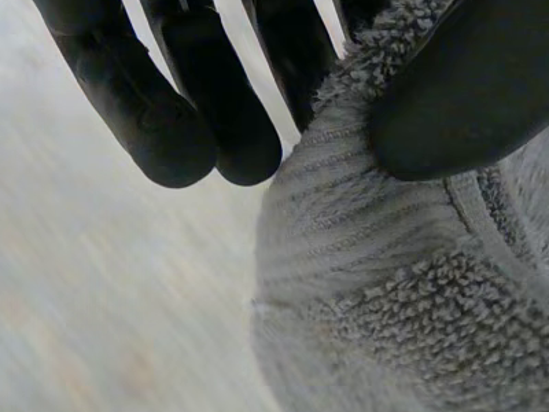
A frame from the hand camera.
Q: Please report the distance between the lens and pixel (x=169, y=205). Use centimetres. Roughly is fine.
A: 59 cm
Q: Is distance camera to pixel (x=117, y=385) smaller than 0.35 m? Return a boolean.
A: false
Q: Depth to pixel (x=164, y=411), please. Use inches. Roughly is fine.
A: 21 in
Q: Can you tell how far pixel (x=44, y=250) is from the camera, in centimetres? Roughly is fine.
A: 57 cm
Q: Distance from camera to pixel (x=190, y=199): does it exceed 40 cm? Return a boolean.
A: true
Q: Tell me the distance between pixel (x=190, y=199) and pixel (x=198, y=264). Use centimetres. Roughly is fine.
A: 7 cm
